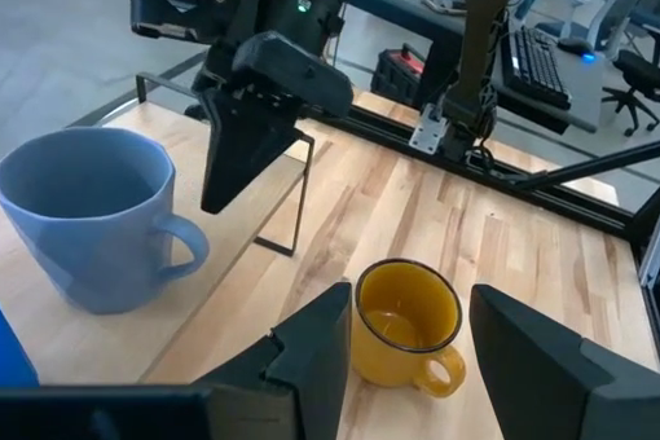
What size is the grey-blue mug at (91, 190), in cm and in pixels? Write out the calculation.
Real span ~ 12.3 cm
Edge pixels: (54, 132), (157, 295)
Apparent span = sqrt((157 - 54)**2 + (295 - 132)**2) = 193 px
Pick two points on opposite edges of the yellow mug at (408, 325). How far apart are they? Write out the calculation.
Real span ~ 13.5 cm
Edge pixels: (408, 260), (408, 383)
Apparent span = 383 - 260 = 123 px
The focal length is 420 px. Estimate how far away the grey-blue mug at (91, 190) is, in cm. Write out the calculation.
Distance from the camera = focal length * real span / apparent span = 420 * 12.3 / 193 = 26.8 cm
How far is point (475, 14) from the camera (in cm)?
53.4
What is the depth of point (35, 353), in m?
0.253
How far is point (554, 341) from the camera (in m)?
0.073
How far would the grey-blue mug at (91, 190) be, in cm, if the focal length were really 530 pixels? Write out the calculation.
Distance from the camera = focal length * real span / apparent span = 530 * 12.3 / 193 = 33.8 cm
